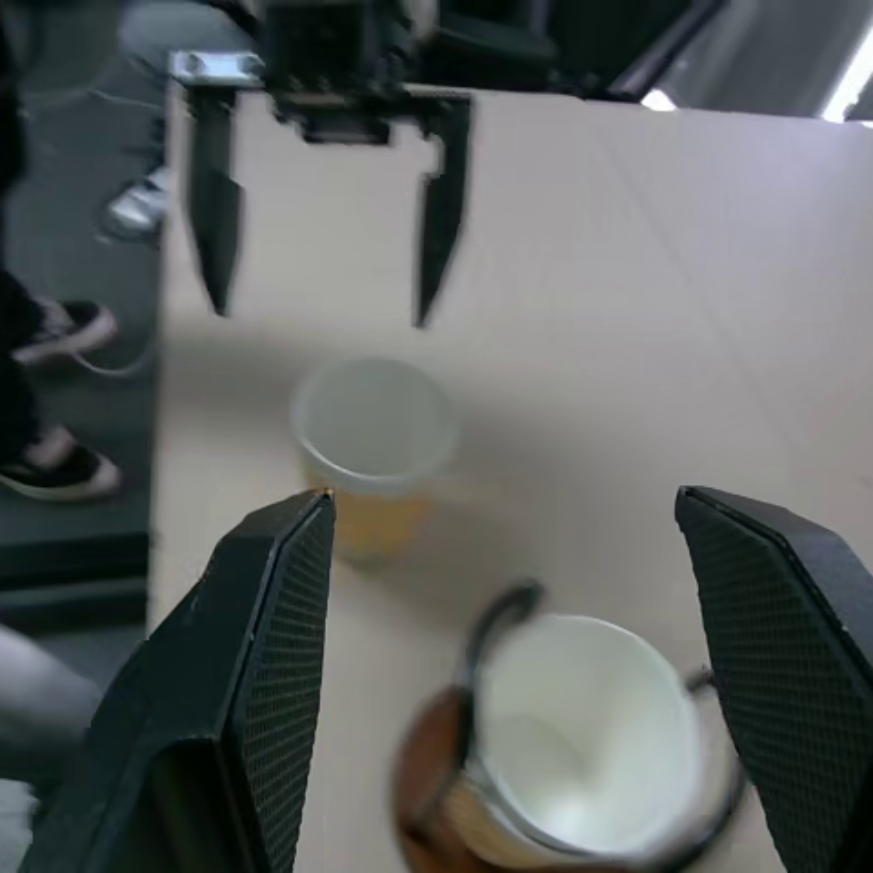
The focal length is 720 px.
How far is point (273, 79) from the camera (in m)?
0.233
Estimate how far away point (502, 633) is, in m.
0.249
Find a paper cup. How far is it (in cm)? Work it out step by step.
Pixel: (377, 428)
Edge pixels: (353, 361), (412, 537)
Apparent span = √((412 − 353)² + (537 − 361)²) = 186 px
Physical span ≈ 9.6 cm
Depth = focal length × physical span ÷ apparent span = 720 × 9.6 ÷ 186 = 37.2 cm
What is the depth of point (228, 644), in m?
0.066
